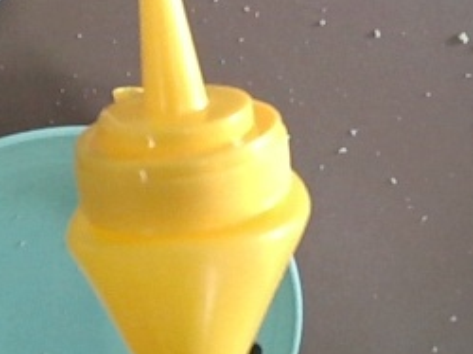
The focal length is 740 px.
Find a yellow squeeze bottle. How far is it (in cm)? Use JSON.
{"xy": [190, 220], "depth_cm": 12.0}
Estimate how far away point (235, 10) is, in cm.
30.0
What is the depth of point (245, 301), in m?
0.123
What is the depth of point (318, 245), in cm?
35.0
